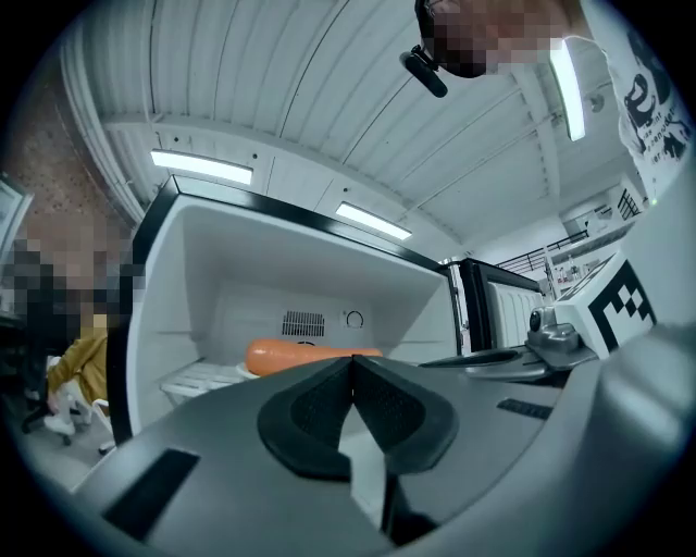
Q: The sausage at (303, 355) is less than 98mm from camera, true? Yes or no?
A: No
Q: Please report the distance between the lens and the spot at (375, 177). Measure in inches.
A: Close to 72.2in.
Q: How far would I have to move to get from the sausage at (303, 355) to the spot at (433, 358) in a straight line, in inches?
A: Close to 8.5in.
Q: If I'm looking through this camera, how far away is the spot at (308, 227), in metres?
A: 0.152m.
